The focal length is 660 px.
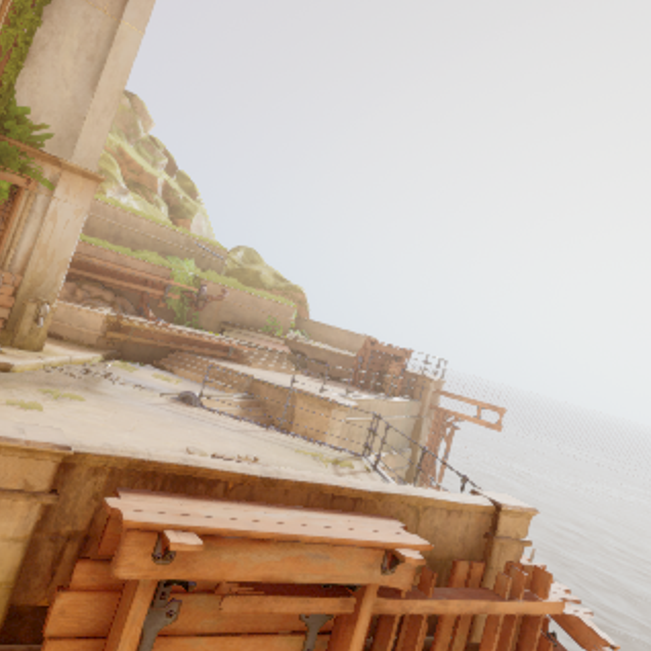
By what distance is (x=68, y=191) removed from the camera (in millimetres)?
16282

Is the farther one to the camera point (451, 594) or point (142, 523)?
point (451, 594)

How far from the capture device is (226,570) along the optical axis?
5.32 meters

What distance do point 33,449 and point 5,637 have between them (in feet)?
4.66

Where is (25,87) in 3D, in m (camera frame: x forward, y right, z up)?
(15.23, -6.85, 5.59)

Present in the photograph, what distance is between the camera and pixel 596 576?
42.4 metres

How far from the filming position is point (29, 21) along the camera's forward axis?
14.7 m

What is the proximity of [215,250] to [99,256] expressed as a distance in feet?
22.3

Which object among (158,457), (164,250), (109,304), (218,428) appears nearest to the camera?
(158,457)

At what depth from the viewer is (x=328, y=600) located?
6056 millimetres

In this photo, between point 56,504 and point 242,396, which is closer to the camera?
point 56,504

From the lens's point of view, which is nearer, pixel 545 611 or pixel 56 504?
pixel 56 504

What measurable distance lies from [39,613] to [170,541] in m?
1.45

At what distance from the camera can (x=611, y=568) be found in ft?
149

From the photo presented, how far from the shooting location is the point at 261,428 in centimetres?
1542

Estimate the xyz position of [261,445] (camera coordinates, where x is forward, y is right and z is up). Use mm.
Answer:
(13566, -1205, -2271)

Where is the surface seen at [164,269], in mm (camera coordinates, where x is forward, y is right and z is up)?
(24611, -5781, 2235)

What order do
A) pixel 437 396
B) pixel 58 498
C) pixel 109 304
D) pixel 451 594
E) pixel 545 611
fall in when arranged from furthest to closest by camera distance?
pixel 437 396
pixel 109 304
pixel 545 611
pixel 451 594
pixel 58 498

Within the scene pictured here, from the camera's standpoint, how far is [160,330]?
815 inches

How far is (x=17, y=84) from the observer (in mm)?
15093

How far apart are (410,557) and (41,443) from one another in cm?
305

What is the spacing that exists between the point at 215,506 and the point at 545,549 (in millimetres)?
45380

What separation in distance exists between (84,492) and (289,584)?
1.96 metres
